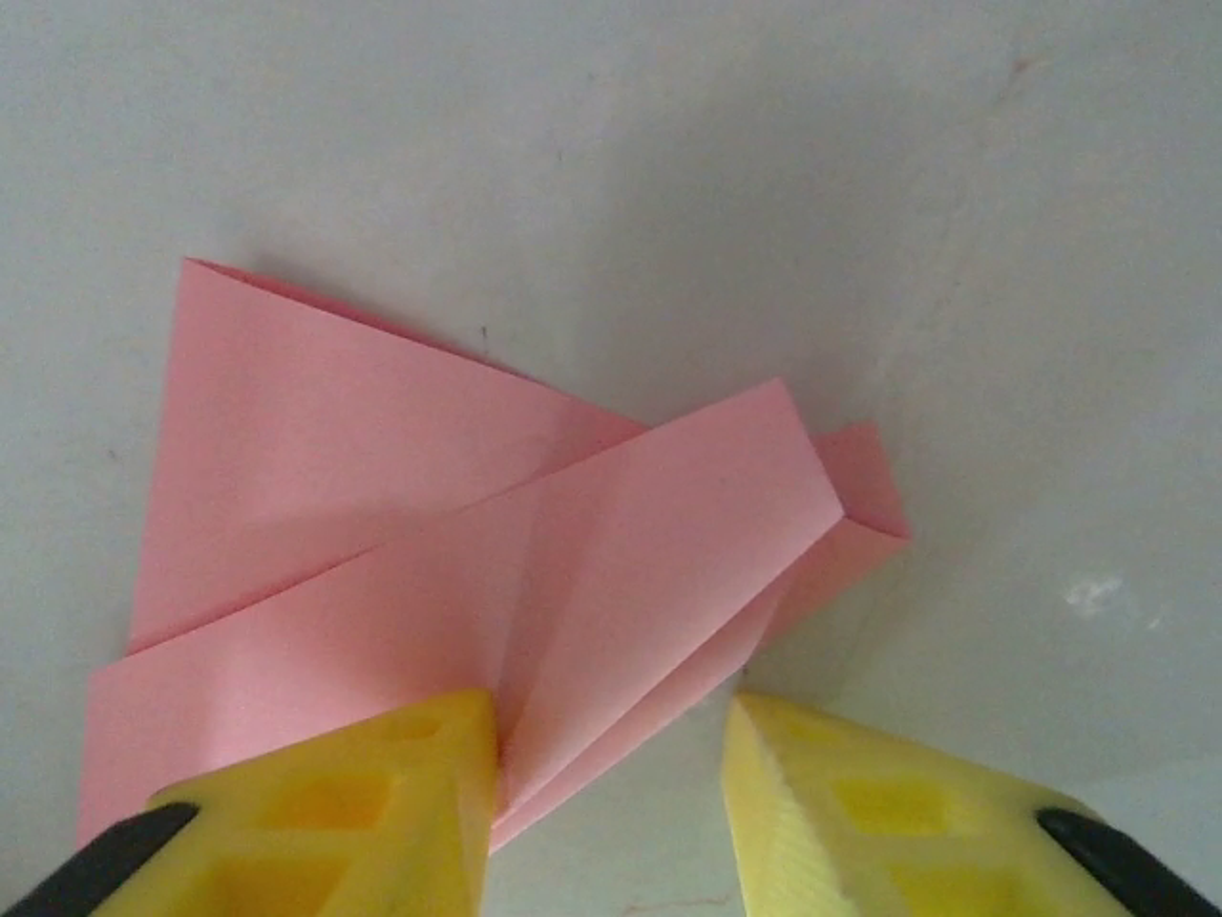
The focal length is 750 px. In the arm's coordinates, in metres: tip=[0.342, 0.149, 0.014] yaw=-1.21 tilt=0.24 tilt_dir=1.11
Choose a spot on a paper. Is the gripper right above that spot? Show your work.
Paper: pixel (329, 440)
Going straight down, the gripper lands at: (618, 726)
Gap right in the image ≈ -0.035 m
Gap up in the image ≈ 0.036 m
Image right, in the arm's axes = (cos(yaw), sin(yaw)) = (cos(-1.21), sin(-1.21)) = (0.353, -0.936)
Image up, in the arm's axes = (-sin(yaw), cos(yaw)) = (0.936, 0.353)
Move = gap right × image right + gap up × image up = -0.035 × (0.353, -0.936) + 0.036 × (0.936, 0.353) = (0.021, 0.045) m
Target = tip + move = (0.342, 0.149) + (0.021, 0.045) = (0.363, 0.194) m
Length of the move = √(0.021² + 0.045²) = 0.050 m
Lined up (within 0.02 m)? 0.050 ≥ 0.02, so no
